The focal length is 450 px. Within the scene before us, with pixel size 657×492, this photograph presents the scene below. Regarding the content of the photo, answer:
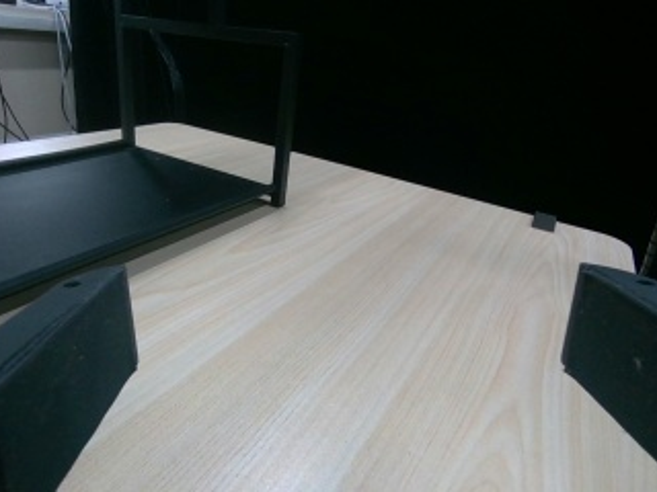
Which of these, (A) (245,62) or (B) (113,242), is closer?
(B) (113,242)

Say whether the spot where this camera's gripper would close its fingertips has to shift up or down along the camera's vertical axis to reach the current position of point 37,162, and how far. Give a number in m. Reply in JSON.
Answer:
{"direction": "up", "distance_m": 0.078}

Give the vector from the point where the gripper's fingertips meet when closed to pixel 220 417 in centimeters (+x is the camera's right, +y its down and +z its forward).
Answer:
(-4.6, 5.7, 5.3)

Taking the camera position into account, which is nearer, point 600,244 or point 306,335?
point 306,335

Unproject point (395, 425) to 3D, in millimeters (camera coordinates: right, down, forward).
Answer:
(26, 70, 175)

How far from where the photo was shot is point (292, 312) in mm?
234

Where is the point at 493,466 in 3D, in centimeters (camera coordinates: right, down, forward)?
(6.0, 8.0, 16.3)

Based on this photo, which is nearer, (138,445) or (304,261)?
(138,445)

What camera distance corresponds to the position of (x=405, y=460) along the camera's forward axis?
0.160 meters

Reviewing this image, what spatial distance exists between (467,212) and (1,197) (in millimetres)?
373

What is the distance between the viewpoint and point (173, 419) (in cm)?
16.3

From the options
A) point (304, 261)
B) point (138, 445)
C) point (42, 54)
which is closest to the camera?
point (138, 445)

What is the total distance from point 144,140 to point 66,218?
247 mm

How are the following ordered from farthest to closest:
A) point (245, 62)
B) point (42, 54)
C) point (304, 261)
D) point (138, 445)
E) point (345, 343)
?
point (42, 54)
point (245, 62)
point (304, 261)
point (345, 343)
point (138, 445)

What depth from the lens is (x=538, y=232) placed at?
1.273ft

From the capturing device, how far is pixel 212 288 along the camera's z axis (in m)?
0.246

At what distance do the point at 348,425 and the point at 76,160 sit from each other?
0.348m

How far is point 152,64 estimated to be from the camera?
124.9 cm

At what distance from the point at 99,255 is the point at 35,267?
0.032 m

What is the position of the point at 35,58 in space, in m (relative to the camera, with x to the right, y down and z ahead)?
(-0.961, -0.617, 1.420)

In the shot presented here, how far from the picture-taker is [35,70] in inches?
56.34

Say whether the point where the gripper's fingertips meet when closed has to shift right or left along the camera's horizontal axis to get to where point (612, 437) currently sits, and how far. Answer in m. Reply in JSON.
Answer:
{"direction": "right", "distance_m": 0.110}

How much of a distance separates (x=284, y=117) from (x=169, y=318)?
0.179 metres

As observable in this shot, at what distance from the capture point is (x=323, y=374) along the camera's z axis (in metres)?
0.195

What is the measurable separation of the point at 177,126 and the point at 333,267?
0.404 meters

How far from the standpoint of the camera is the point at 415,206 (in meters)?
0.413

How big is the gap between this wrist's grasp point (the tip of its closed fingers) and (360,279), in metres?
0.162
